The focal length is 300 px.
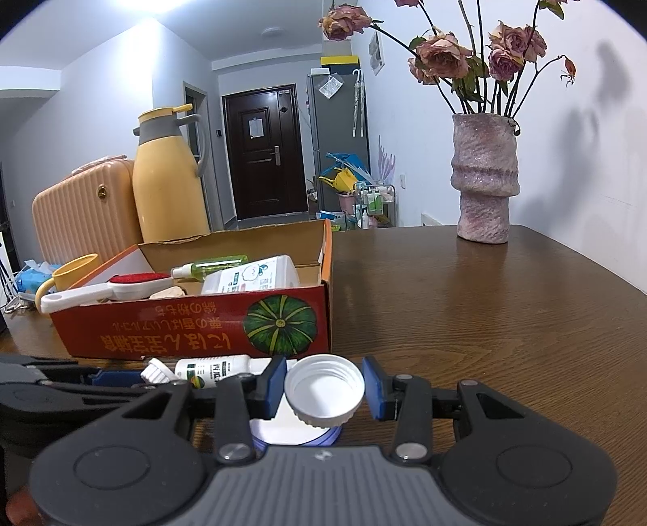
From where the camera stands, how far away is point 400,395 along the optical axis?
0.312 ft

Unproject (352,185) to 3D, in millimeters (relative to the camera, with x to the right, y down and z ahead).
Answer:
(239, -927, 2504)

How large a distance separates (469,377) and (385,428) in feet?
0.276

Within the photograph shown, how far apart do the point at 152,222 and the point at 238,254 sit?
0.690 feet

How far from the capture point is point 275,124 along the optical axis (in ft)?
13.359

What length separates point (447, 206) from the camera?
3.878ft

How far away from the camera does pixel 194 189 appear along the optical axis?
511 millimetres

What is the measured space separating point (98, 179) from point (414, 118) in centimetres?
151.1

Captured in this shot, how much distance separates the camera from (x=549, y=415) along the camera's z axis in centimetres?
15.9

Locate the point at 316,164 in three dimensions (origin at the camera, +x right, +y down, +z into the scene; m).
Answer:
(-0.083, -1.297, 2.886)

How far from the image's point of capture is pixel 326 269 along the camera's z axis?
244 millimetres

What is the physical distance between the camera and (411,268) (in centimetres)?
41.8

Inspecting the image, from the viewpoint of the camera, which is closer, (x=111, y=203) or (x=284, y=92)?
(x=111, y=203)

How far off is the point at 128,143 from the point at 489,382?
3.195 meters

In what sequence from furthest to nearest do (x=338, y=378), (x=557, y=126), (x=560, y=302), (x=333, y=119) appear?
(x=333, y=119)
(x=557, y=126)
(x=560, y=302)
(x=338, y=378)

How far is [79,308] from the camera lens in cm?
23.0

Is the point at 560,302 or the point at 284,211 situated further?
the point at 284,211

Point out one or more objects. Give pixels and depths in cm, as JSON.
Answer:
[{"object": "red cardboard box", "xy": [194, 324], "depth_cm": 23.5}, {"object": "pink textured vase", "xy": [485, 178], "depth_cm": 44.1}]
